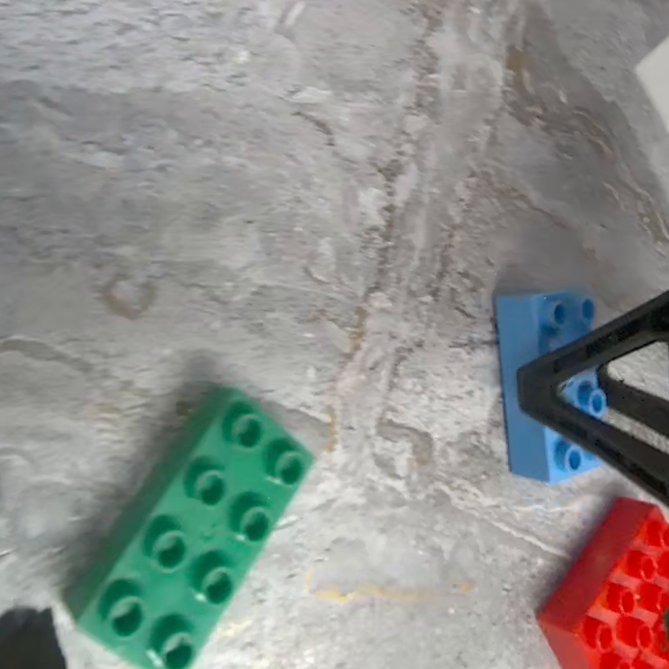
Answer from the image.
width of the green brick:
3 cm
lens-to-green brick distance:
18 cm
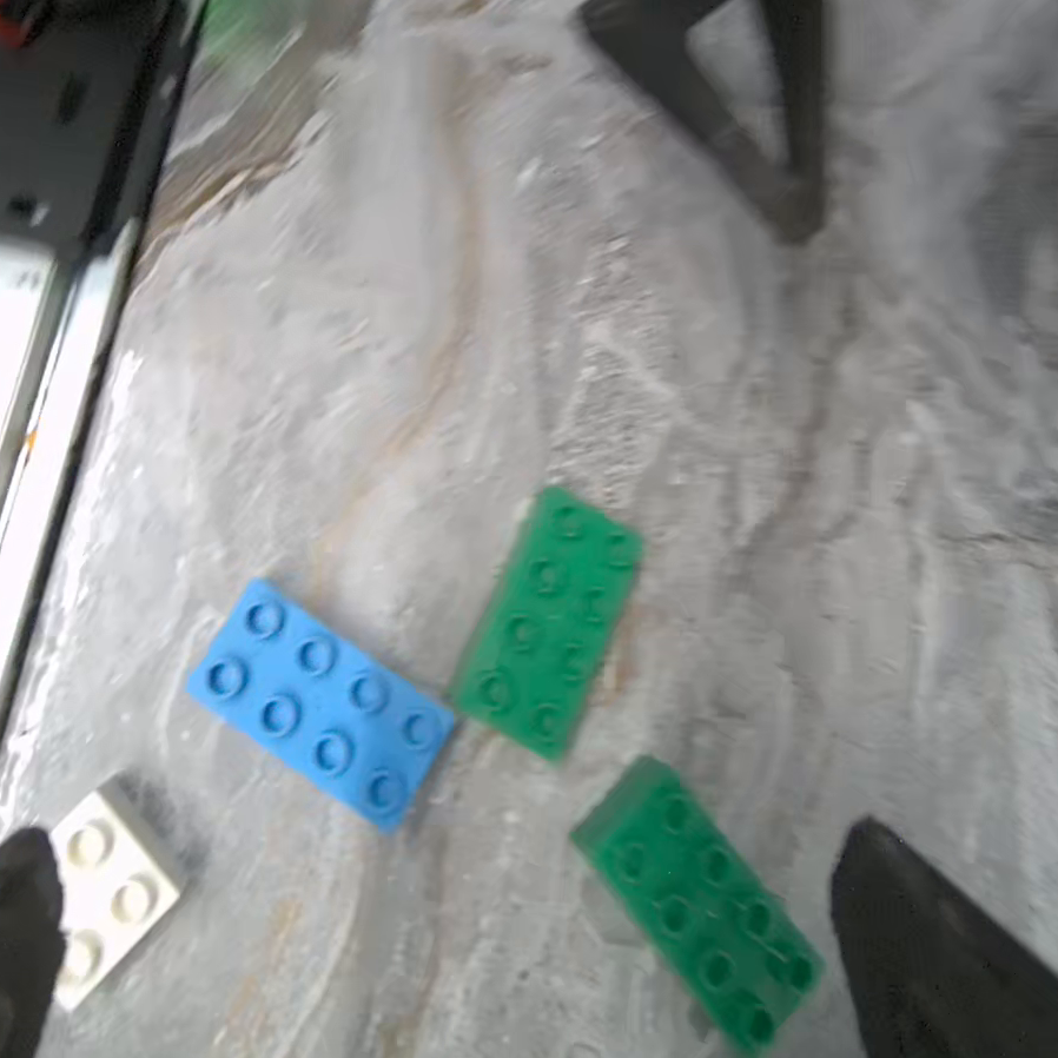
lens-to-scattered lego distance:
21 cm
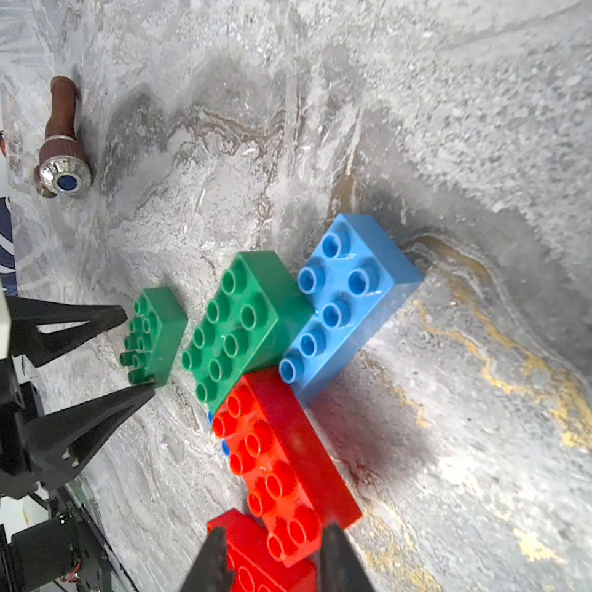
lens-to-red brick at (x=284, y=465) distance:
15 cm
